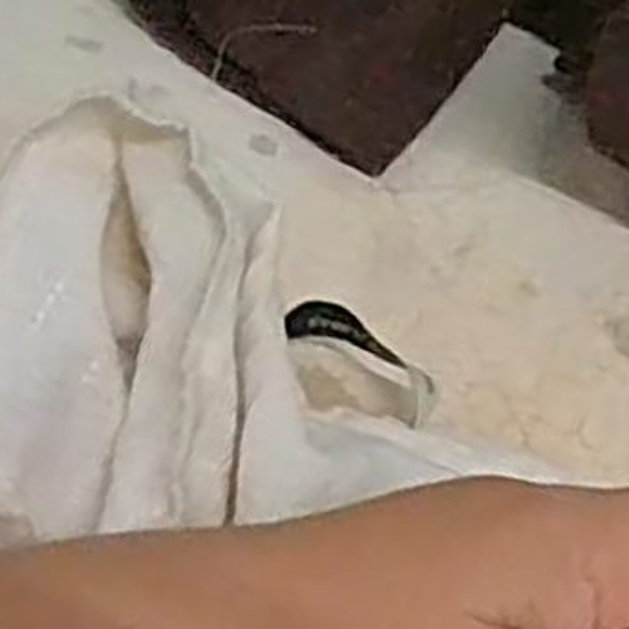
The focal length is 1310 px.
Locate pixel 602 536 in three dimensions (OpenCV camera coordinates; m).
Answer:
(0.048, 0.037, 0.231)

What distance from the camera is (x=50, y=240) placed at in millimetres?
347

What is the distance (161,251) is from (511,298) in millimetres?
134

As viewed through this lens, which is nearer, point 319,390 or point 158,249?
point 158,249

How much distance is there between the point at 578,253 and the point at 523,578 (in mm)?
240

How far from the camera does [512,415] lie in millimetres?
412

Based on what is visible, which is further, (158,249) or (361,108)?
(361,108)

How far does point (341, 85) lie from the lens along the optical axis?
1.525 ft

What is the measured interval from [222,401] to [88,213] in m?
0.065

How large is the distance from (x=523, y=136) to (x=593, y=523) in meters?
0.262

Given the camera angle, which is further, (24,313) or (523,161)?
(523,161)

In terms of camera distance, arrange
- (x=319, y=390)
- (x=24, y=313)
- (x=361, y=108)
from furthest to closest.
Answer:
1. (x=361, y=108)
2. (x=319, y=390)
3. (x=24, y=313)

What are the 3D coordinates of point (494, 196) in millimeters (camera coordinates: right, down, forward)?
(62, -41, 459)

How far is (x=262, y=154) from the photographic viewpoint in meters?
0.454

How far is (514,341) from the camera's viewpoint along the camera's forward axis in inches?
16.85

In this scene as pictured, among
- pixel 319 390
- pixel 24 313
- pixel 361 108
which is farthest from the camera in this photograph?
pixel 361 108

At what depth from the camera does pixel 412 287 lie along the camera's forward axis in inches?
17.12

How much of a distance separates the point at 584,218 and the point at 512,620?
0.257 metres

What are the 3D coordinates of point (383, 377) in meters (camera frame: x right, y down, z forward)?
(0.021, 0.019, 0.418)

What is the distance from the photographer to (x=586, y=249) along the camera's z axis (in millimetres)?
450

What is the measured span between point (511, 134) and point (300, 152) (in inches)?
3.02

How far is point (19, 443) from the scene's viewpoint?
0.338 meters

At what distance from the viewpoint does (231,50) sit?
1.562 ft
